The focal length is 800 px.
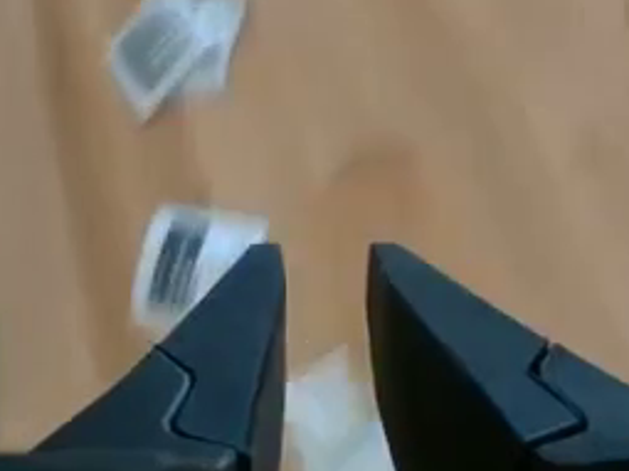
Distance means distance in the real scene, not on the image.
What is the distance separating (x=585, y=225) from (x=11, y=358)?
0.259 m

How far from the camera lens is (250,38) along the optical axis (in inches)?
13.91

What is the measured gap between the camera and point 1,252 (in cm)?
39.3

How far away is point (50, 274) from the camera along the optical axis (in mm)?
374

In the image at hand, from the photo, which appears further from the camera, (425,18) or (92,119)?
(92,119)

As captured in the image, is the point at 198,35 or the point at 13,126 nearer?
the point at 198,35

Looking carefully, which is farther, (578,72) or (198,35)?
(198,35)

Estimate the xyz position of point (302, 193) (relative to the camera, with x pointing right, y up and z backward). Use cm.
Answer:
(-0.6, 1.7, -32.3)

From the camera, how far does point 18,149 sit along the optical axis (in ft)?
1.330

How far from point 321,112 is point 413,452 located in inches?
9.76

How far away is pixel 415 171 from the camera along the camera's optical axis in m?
0.303

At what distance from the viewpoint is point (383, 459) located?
282 millimetres

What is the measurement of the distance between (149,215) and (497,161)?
0.155 m

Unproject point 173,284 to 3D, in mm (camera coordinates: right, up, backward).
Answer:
(-59, -20, -339)

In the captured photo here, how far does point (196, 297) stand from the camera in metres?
0.332

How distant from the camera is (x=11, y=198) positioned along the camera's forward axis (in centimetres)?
40.0

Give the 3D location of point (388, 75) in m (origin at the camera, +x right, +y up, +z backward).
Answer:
(0.029, 0.064, -0.317)

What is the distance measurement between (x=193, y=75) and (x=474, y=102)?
13.3 centimetres

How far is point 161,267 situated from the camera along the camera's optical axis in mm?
344

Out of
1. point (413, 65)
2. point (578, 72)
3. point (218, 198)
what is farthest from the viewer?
point (218, 198)

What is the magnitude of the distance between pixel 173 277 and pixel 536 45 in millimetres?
171

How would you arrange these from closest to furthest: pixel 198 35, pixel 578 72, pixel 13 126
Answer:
pixel 578 72
pixel 198 35
pixel 13 126

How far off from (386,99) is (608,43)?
83 mm
